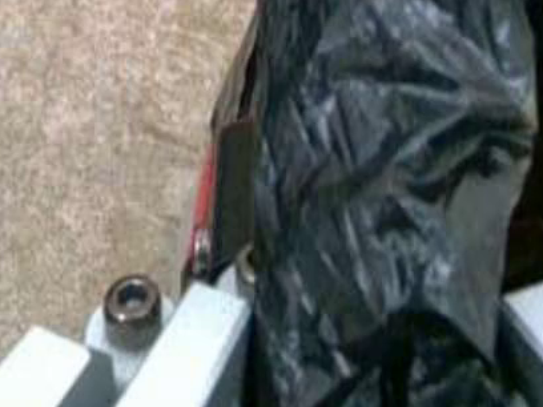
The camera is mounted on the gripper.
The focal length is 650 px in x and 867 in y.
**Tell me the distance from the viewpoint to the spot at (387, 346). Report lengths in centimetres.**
roughly 7.5 centimetres

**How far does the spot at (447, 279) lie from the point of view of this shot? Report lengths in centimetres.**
roughly 7.2 centimetres

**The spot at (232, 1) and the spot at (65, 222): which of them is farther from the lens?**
the spot at (232, 1)

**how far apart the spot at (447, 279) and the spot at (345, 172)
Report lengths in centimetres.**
roughly 1.4 centimetres

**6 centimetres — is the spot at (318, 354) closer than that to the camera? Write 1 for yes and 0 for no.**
0

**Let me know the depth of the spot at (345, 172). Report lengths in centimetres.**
roughly 7.5 centimetres

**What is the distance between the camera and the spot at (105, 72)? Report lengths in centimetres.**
roughly 44.0 centimetres

